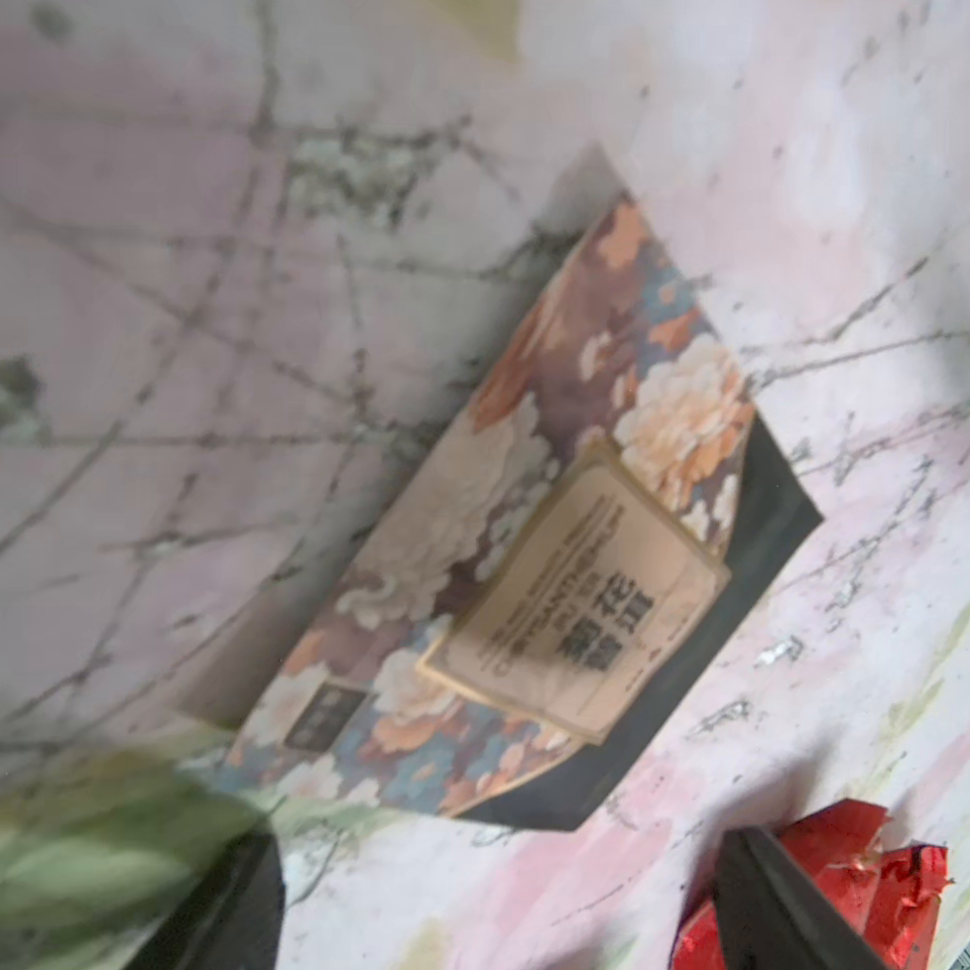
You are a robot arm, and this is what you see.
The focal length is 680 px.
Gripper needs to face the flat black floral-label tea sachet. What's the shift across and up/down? 0.7 cm to the right / 3.4 cm up
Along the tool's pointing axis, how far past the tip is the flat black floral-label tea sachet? about 2.1 cm
